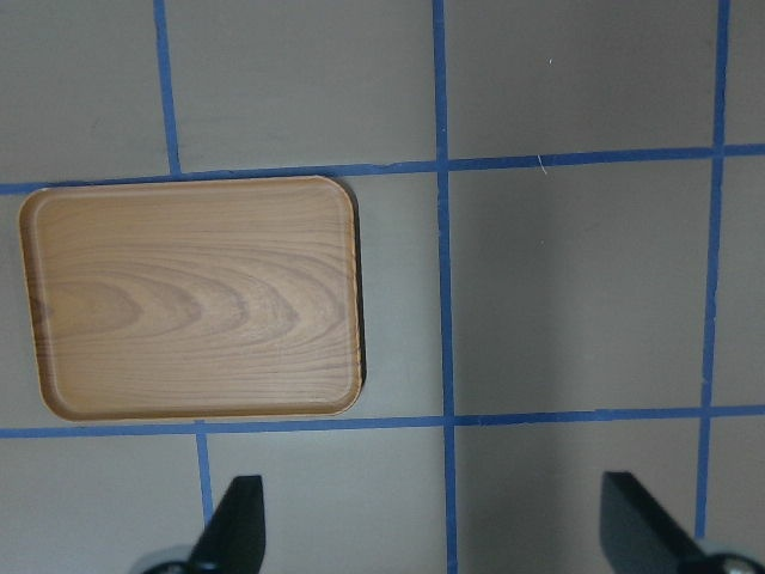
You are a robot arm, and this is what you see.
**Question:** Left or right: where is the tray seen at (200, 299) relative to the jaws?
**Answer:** left

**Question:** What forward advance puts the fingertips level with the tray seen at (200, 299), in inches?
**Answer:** about 14.4 in

